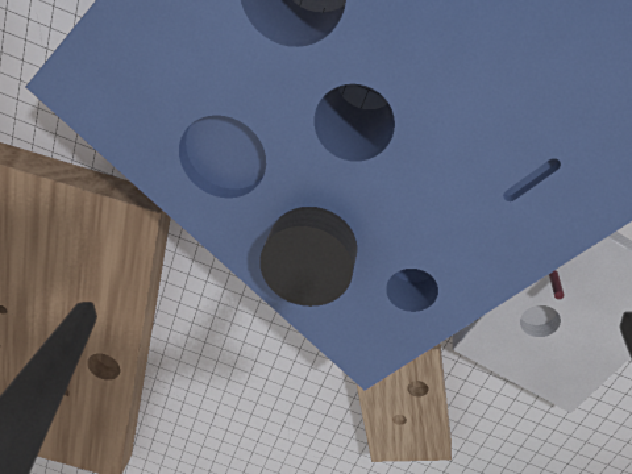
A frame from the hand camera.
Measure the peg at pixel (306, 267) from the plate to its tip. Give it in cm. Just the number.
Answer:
1.6
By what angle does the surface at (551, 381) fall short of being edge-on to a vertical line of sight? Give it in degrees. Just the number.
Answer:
90
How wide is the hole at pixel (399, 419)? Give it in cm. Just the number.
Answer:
0.7
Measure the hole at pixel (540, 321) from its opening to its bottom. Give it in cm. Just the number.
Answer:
1.0
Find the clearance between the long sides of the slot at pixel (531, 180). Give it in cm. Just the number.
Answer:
0.5
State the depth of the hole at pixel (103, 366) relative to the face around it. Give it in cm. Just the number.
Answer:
1.0
